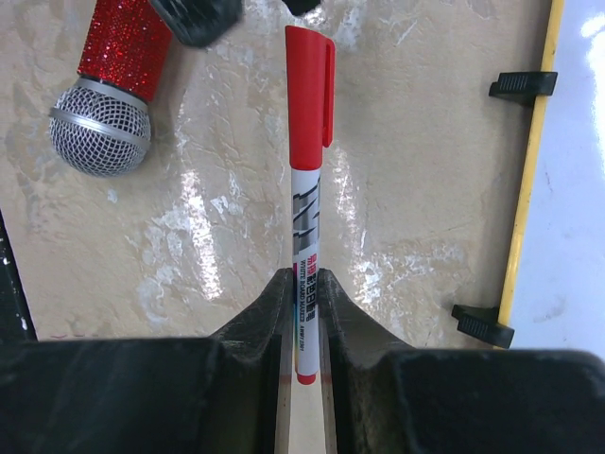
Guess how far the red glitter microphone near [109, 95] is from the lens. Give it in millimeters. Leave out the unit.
191
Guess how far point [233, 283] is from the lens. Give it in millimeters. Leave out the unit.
248
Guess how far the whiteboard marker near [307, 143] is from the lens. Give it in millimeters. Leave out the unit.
116
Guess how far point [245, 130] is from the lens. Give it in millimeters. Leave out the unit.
238
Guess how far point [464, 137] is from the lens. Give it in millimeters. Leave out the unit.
246
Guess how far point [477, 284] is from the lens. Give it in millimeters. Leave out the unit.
256
